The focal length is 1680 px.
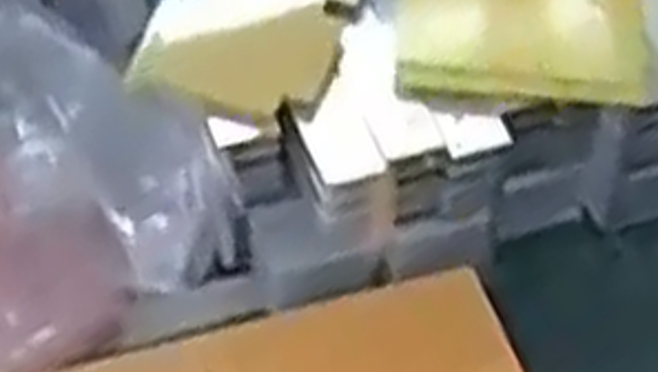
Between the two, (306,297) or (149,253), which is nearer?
(149,253)

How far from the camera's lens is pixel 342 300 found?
0.690m

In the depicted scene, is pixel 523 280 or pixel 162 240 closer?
pixel 162 240

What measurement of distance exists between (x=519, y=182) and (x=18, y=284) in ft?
0.658

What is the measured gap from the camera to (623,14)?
681 millimetres

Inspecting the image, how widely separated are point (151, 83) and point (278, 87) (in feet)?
0.160

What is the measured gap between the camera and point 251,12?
2.208ft

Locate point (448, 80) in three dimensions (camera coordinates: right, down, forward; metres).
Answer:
(0.047, -0.041, 0.660)

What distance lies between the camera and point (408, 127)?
65.2cm

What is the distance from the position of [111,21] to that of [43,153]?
10.5cm

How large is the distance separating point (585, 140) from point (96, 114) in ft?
0.643

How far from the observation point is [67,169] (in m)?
0.638

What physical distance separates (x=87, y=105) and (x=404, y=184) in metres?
0.129

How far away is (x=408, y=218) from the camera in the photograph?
0.678m

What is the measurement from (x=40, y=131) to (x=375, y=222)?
0.439 feet

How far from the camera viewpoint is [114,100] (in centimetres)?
63.5

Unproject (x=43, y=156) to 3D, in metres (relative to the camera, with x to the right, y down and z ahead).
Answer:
(-0.106, -0.011, 0.632)

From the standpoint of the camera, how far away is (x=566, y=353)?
26.17 inches

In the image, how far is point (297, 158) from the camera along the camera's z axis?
0.661 m

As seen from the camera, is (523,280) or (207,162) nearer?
(207,162)

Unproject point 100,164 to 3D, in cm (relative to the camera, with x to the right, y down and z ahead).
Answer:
(-8.6, -0.8, 64.0)
